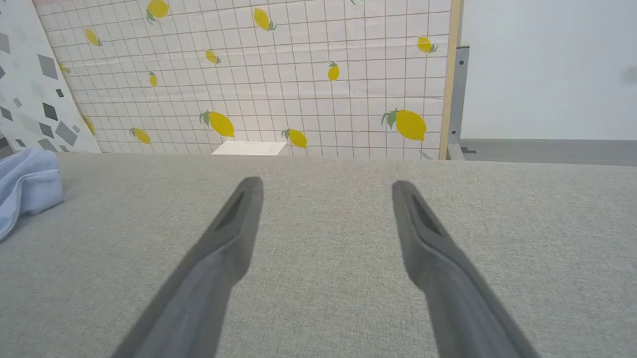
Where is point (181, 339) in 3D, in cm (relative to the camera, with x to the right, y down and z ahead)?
(-2.7, 3.2, 6.6)

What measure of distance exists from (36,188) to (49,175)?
0.02 meters

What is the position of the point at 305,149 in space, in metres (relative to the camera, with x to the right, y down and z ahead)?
(-0.037, -0.095, 1.025)

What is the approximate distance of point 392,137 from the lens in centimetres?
92.9

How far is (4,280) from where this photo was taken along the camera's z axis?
29.4cm

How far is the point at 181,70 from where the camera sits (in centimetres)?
98.4

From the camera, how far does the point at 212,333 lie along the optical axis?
7.4cm

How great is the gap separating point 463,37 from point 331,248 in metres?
0.88

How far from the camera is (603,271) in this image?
9.48 inches

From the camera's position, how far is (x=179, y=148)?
1140mm

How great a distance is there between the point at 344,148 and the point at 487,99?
46.7 centimetres

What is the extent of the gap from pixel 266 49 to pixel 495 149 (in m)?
0.79

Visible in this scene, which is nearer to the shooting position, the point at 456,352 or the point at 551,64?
the point at 456,352

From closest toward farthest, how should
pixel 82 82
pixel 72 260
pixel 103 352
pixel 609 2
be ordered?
pixel 103 352, pixel 72 260, pixel 609 2, pixel 82 82

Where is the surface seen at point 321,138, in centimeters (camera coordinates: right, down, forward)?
(1.2, -12.4, 99.1)

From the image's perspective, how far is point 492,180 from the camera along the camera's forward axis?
1.183 feet

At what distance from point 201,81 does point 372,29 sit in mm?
543

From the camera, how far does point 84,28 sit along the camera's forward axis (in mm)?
987

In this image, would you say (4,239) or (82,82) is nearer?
(4,239)

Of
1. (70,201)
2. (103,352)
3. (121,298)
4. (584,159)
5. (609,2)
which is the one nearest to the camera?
(103,352)

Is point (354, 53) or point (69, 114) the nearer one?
point (354, 53)

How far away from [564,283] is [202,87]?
1001mm

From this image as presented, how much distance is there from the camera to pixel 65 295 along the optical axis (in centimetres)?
27.2
